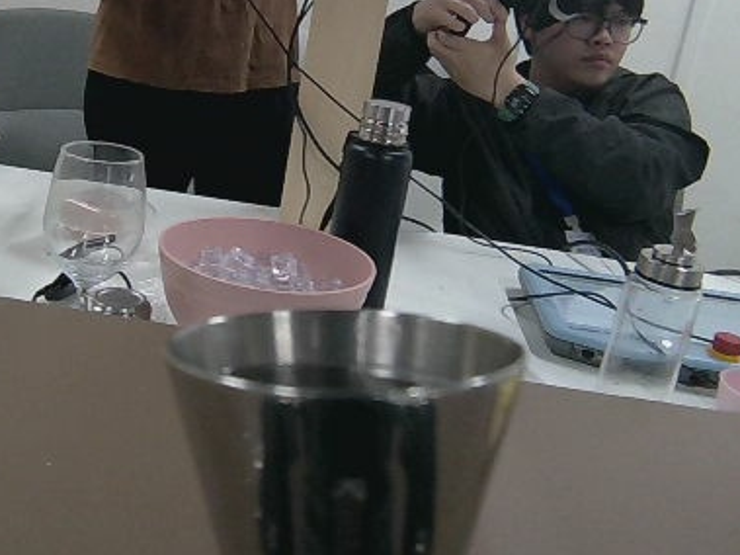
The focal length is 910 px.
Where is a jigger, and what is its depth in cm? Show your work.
Position in the image: (344, 428)
Opposite edges: (202, 481), (487, 481)
Span in the image = 487 − 202 = 285 px
Actual span ≈ 4.4 cm
Distance from the camera = focal length × actual span / span in the image = 910 × 4.4 / 285 = 14.0 cm
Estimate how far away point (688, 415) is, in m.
0.60
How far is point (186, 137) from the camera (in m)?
1.60
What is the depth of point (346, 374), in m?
0.18
